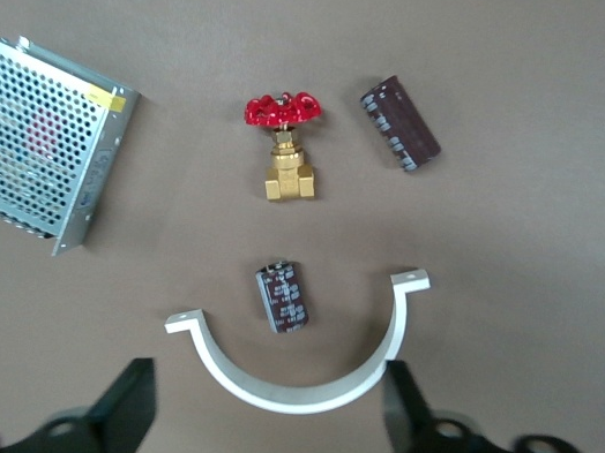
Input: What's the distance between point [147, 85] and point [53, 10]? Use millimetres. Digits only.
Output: 87
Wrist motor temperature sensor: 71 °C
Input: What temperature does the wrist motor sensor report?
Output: The wrist motor sensor reports 71 °C.
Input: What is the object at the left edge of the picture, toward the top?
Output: A metal case with a perforated cover
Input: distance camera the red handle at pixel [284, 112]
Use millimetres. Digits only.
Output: 285
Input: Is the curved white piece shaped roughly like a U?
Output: Yes, it is
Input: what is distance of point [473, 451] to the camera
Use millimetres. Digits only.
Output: 104
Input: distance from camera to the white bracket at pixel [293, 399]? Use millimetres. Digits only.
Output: 352
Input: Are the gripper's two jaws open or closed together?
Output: Open
